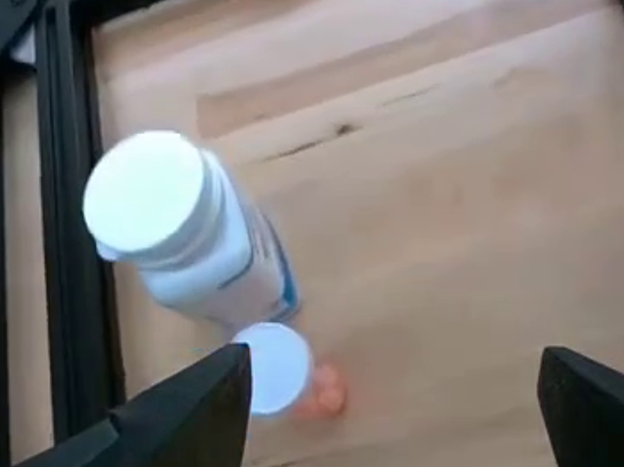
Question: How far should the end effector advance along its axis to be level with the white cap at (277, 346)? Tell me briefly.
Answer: Close to 53 mm.

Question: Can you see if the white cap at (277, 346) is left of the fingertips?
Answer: yes

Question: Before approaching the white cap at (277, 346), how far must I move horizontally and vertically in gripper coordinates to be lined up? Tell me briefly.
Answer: You'd move 33 mm left and 21 mm down.

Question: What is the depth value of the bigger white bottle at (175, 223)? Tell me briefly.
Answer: I'd say 162 mm.

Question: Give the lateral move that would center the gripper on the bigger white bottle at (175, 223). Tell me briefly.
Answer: From here, 61 mm left.

